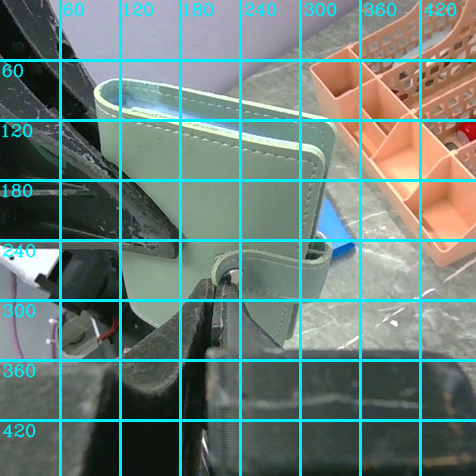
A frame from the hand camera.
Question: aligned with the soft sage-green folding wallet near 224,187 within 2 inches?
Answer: yes

